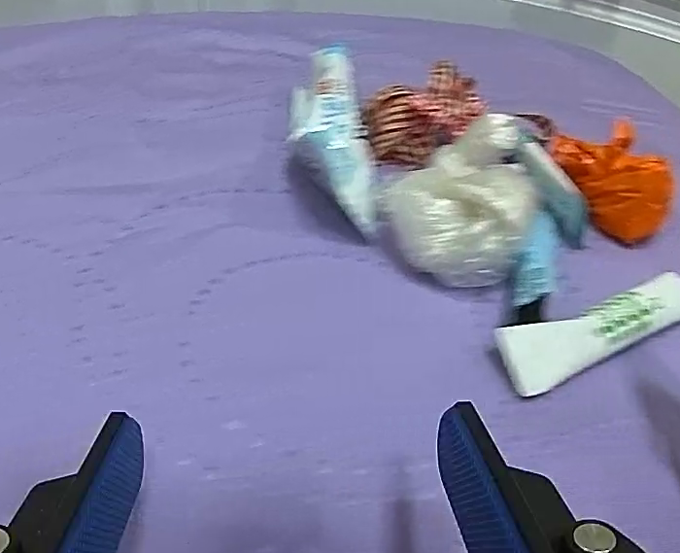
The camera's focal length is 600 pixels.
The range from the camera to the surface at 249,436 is 15.6 centimeters.
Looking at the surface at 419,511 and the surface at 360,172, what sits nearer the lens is the surface at 419,511.
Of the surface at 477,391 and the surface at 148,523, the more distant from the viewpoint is the surface at 477,391.
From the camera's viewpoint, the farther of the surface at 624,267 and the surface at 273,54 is the surface at 273,54.
